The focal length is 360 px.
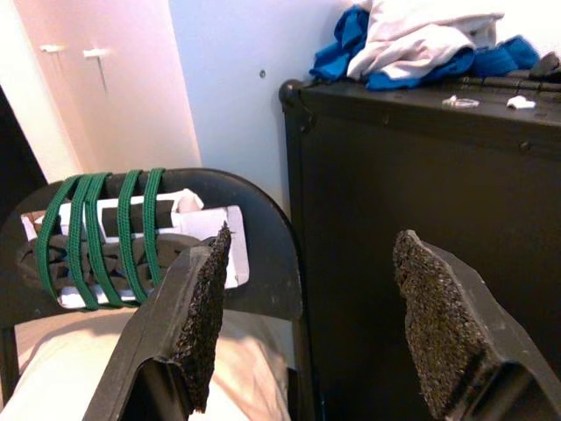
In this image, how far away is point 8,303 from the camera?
0.474m

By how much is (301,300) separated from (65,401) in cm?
28.3

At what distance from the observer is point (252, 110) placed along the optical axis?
0.503 metres

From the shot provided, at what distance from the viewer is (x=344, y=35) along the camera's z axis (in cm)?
49.7

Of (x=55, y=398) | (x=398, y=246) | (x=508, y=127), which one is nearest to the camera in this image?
(x=398, y=246)

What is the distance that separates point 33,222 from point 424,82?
0.523m

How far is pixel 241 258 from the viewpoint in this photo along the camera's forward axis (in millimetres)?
435

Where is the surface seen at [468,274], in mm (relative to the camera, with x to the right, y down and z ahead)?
(43, 16, 81)

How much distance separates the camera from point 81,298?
438 mm

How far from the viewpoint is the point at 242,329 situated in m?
0.523

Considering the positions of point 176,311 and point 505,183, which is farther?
point 505,183

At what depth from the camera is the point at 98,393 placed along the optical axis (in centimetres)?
6.2

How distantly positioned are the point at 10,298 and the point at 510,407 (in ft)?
1.916

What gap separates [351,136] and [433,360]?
14.98 inches

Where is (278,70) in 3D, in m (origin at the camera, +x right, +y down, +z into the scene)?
(-0.005, -0.193, 0.507)

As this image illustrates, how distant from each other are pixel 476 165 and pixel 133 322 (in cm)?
34.7

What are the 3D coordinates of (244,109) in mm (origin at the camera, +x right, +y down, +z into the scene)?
(-52, -133, 493)

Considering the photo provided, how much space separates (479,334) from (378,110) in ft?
1.189

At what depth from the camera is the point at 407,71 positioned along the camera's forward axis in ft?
1.447

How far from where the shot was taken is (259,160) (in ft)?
1.775

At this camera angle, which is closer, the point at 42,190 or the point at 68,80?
the point at 42,190

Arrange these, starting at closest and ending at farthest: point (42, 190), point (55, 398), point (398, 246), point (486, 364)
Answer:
point (486, 364) < point (398, 246) < point (55, 398) < point (42, 190)

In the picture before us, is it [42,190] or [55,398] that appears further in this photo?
[42,190]
